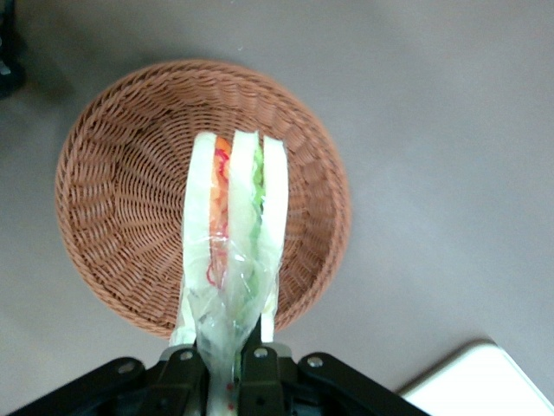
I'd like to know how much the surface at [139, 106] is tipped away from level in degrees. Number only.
64
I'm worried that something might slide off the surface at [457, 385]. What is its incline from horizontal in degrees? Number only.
1
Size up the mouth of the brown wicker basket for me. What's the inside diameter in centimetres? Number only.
27
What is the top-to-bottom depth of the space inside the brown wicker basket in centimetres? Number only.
4
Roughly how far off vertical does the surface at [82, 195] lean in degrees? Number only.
26
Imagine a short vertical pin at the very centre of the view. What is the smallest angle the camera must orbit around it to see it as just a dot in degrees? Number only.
14
